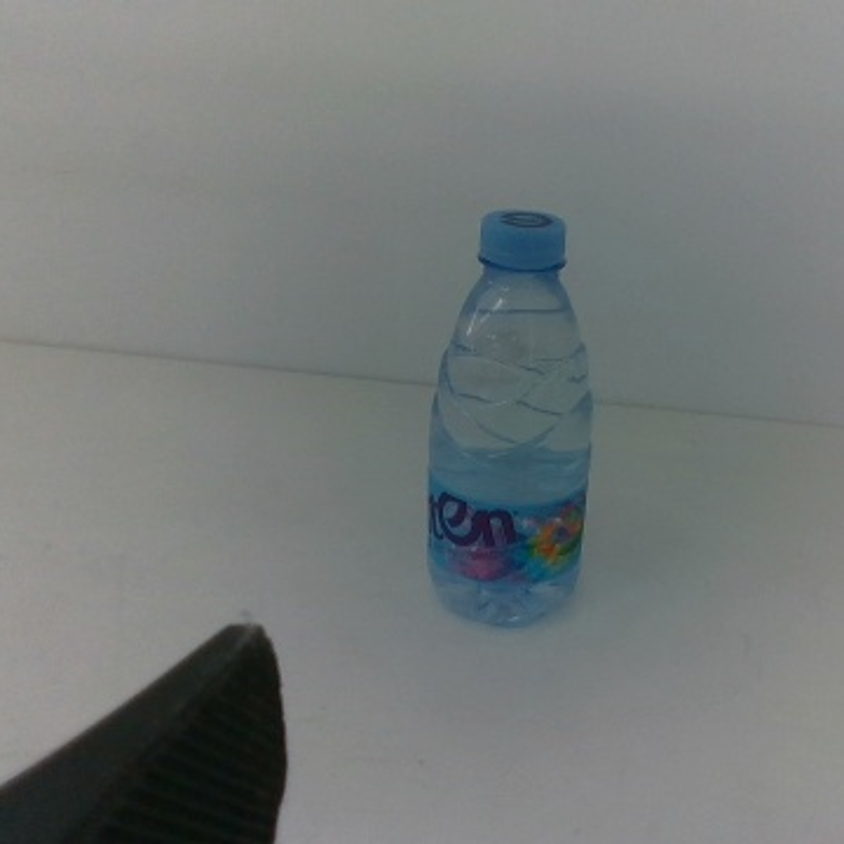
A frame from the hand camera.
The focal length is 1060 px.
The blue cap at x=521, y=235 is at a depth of 37.9 cm.
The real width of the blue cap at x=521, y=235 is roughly 3.1 cm.
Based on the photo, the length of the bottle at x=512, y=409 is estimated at 16.6 cm.
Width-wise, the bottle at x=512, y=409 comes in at 6.2 cm.
